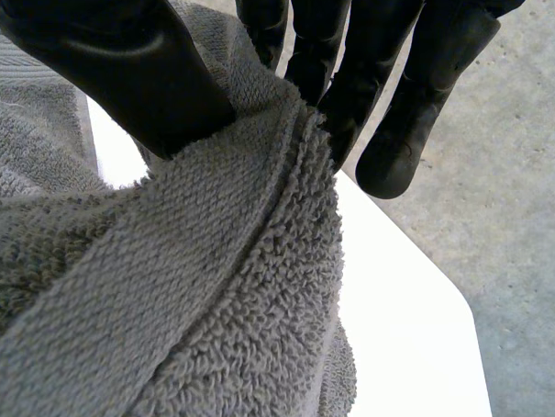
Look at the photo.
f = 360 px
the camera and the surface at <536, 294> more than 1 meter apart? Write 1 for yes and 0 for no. 0
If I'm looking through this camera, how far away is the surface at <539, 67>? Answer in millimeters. about 511 millimeters
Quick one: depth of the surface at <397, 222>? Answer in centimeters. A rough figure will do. about 65 centimeters
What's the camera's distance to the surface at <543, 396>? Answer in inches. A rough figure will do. about 25 inches
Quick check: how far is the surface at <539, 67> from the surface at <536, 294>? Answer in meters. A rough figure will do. about 0.36 meters
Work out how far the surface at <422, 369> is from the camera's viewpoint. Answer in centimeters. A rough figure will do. about 37 centimeters
